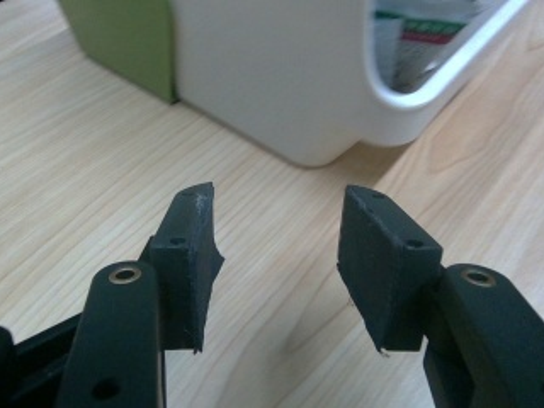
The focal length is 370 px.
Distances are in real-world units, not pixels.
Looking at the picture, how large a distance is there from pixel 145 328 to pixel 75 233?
0.140 meters

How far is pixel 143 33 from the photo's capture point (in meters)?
0.193

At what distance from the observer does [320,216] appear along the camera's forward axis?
6.66 inches

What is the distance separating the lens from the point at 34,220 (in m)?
0.182

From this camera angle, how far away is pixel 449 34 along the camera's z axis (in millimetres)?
153

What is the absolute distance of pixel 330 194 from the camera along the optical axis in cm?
17.6

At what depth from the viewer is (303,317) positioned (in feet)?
0.463

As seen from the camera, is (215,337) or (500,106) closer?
(215,337)

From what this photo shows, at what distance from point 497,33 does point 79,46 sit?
294mm

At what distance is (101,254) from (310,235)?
0.097 metres

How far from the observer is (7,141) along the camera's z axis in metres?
0.224

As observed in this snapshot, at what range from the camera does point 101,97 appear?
9.61 inches

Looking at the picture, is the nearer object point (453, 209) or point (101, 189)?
point (453, 209)

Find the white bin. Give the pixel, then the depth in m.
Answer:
(284,77), 0.150 m

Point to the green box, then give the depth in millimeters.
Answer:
(126,41), 214 millimeters

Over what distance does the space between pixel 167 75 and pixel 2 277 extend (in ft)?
0.440

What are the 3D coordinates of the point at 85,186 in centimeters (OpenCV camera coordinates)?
(-10.2, -1.0, 19.4)

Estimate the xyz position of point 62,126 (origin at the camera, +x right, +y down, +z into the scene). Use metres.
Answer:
(-0.136, -0.050, 0.229)

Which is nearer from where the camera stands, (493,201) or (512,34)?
(493,201)
